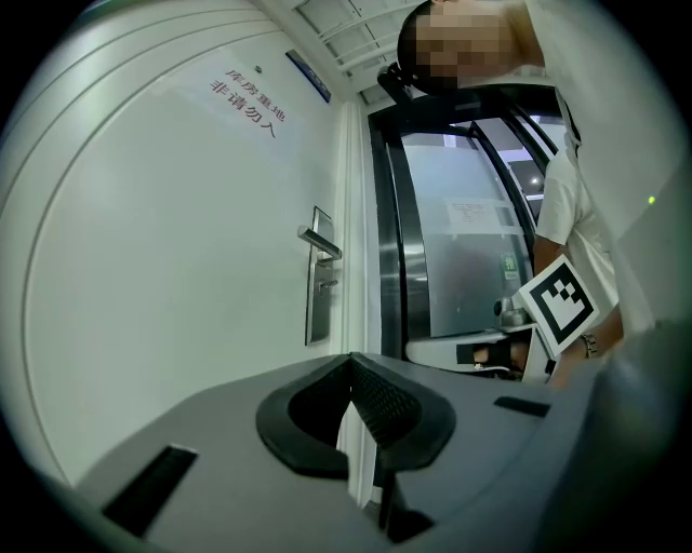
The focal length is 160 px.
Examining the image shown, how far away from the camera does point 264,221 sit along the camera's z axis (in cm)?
26.6

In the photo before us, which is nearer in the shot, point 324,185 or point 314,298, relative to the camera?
point 314,298

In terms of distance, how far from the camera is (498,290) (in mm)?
536

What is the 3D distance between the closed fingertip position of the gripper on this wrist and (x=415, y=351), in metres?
0.08

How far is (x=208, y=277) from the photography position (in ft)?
0.59

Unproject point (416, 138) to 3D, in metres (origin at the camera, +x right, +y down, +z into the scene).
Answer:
(0.475, -0.941, 0.872)

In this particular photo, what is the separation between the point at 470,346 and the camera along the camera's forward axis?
0.372 ft

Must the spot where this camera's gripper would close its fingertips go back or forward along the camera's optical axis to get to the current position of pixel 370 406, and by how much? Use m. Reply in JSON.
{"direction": "back", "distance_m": 0.030}

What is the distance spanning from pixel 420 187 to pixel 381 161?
0.952 ft

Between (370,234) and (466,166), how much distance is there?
28.46 inches

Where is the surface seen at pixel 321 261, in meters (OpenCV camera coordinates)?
(-0.060, -0.032, 0.376)

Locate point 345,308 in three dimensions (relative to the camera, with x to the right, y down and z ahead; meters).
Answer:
(-0.005, 0.084, 0.412)

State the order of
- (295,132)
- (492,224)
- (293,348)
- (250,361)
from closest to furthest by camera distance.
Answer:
(250,361)
(293,348)
(295,132)
(492,224)

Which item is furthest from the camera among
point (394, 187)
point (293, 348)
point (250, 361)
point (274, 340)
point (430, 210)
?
point (394, 187)

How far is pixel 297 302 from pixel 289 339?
7.4 centimetres

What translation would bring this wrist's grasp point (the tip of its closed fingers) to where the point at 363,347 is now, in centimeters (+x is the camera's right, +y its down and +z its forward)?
(3.7, 14.4, 31.7)

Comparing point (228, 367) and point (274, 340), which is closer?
point (228, 367)

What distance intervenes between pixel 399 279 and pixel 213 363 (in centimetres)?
67.4

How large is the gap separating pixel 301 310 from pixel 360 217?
0.35 metres

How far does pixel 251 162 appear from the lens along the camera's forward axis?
240mm

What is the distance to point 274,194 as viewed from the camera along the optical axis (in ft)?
0.94

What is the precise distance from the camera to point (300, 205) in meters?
0.35

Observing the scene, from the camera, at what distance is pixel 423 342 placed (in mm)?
147

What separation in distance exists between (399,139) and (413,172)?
35.1 cm

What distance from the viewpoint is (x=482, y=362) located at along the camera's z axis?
0.347 feet

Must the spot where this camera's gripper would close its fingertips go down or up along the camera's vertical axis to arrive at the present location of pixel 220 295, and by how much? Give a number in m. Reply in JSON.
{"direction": "up", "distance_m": 0.026}

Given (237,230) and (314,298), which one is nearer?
(237,230)
